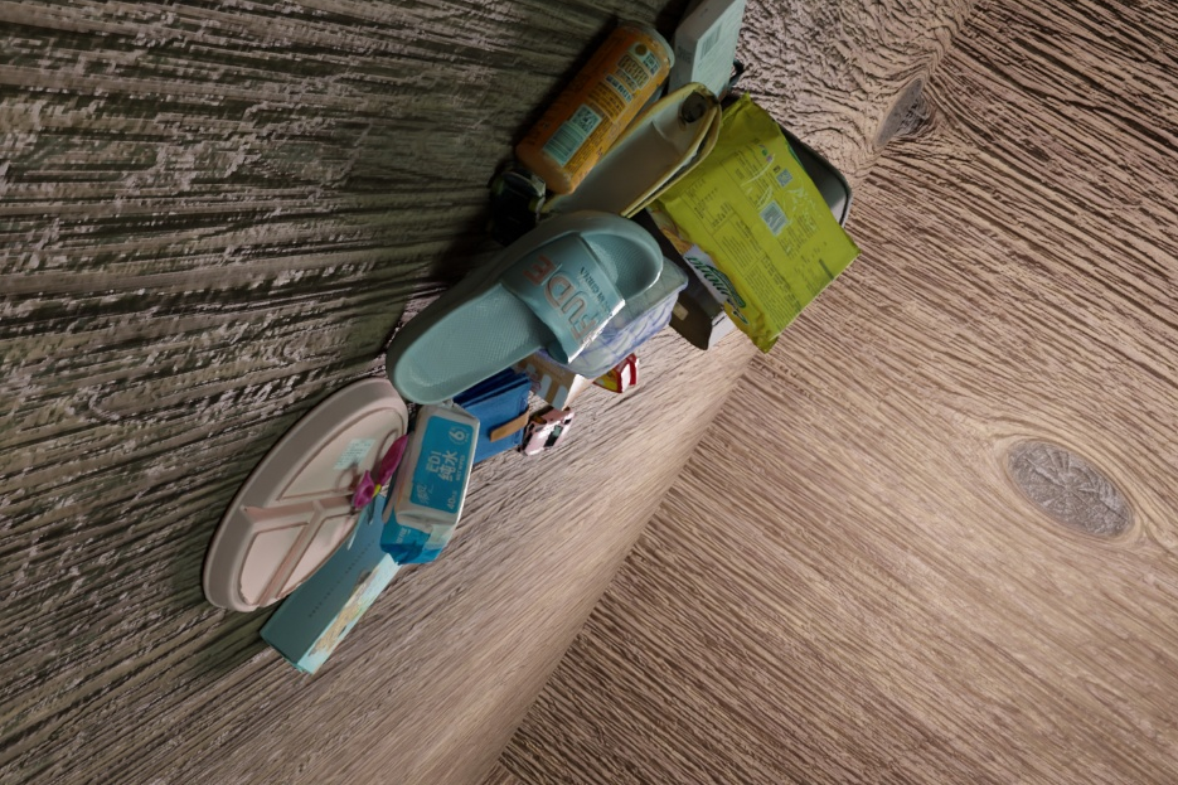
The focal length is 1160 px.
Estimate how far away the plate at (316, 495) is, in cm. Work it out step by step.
Opposite edges: (387, 379), (223, 609)
Physical size across the view ≈ 23.3 cm
Apparent size = √((387 − 223)² + (609 − 379)²) = 282 px
Distance from the camera = focal length × physical size / apparent size = 1160 × 23.3 / 282 = 95.8 cm
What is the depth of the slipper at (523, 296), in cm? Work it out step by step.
Opposite edges: (404, 399), (641, 226)
Physical size across the view ≈ 23.6 cm
Apparent size = √((641 − 404)² + (399 − 226)²) = 293 px
Distance from the camera = focal length × physical size / apparent size = 1160 × 23.6 / 293 = 93.4 cm
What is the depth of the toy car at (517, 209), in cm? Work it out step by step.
Opposite edges: (509, 161), (509, 244)
Physical size across the view ≈ 6.7 cm
Apparent size = 244 − 161 = 83 px
Distance from the camera = focal length × physical size / apparent size = 1160 × 6.7 / 83 = 93.6 cm
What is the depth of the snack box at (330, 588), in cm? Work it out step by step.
Opposite edges: (385, 498), (261, 638)
Physical size across the view ≈ 18.0 cm
Apparent size = √((385 − 261)² + (638 − 498)²) = 187 px
Distance from the camera = focal length × physical size / apparent size = 1160 × 18.0 / 187 = 111.7 cm
